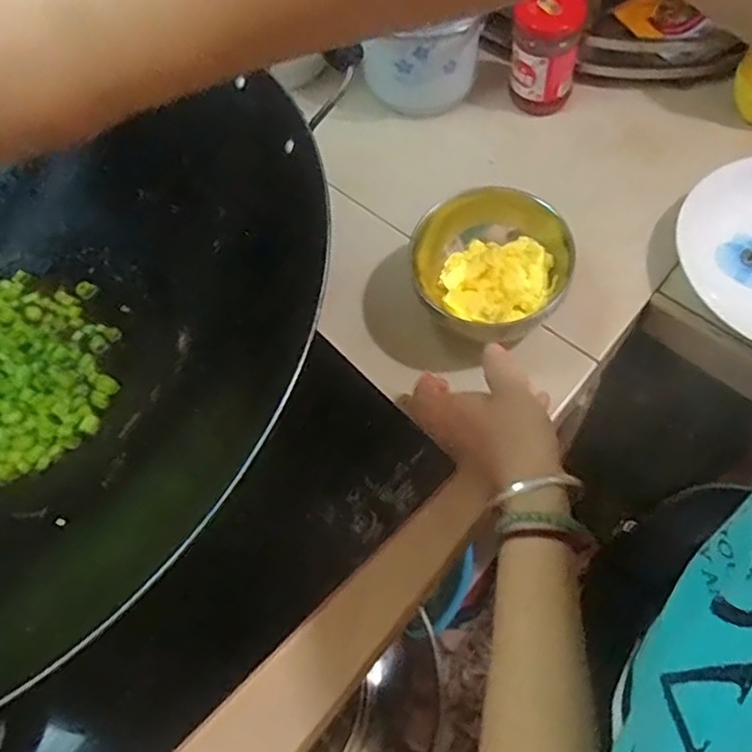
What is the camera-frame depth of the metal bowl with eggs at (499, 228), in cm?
52.3
